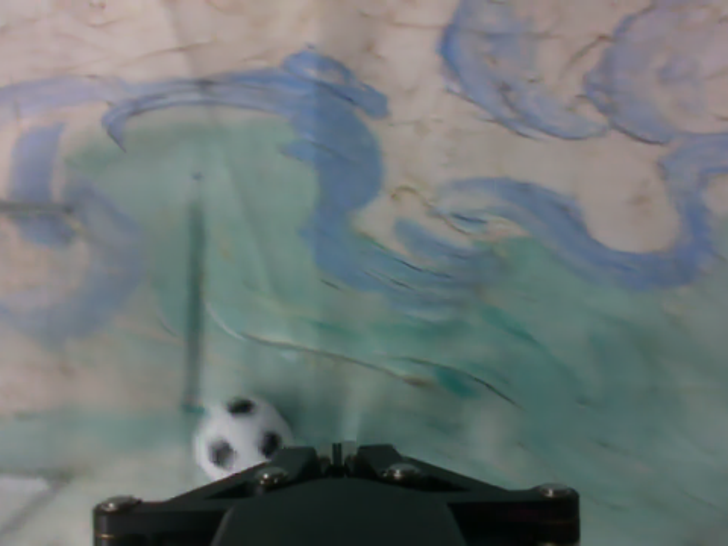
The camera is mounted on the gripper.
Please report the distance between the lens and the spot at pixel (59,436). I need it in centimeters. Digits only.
27.5
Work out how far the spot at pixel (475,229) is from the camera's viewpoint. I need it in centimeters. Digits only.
26.8
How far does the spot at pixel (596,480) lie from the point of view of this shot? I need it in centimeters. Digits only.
27.3
